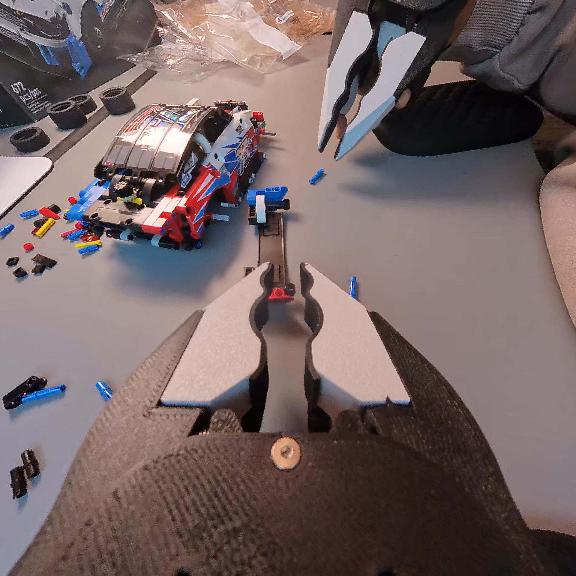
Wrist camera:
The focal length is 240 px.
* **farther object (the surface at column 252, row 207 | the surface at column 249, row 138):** the surface at column 249, row 138
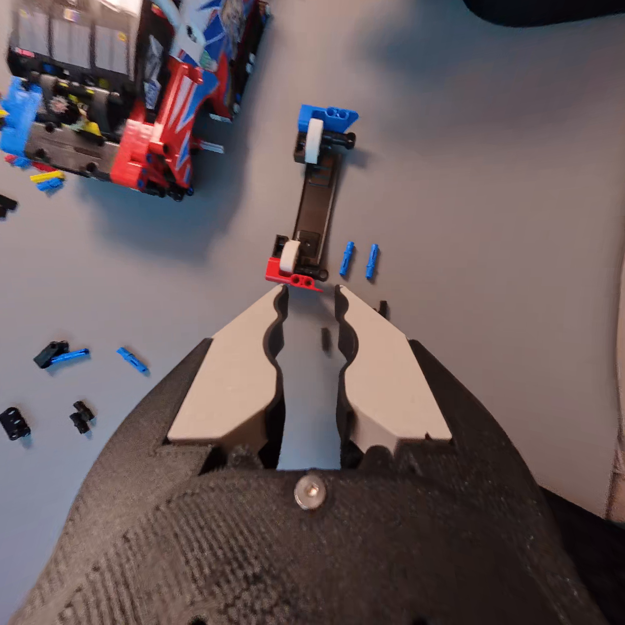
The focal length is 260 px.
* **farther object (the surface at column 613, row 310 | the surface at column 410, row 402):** the surface at column 613, row 310
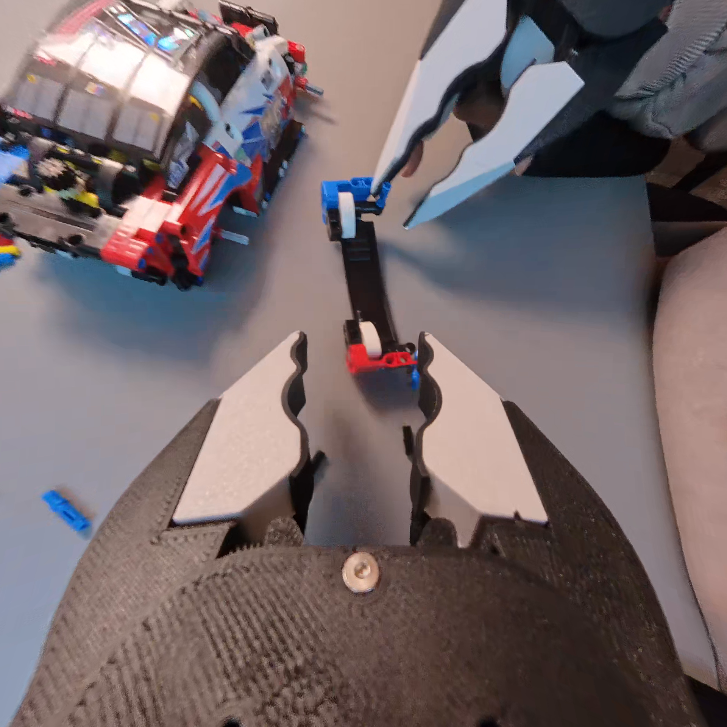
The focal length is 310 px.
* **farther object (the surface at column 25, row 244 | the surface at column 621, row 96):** the surface at column 621, row 96
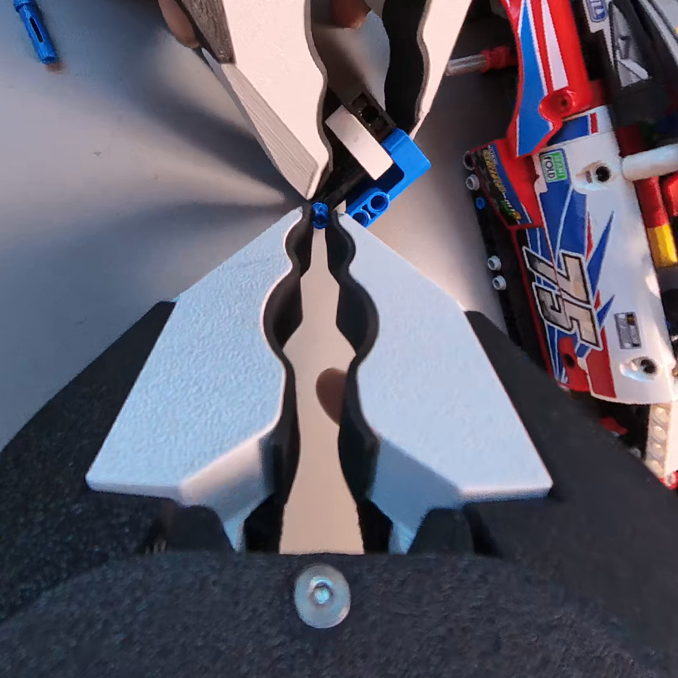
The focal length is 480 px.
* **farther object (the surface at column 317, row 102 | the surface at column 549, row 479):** the surface at column 317, row 102
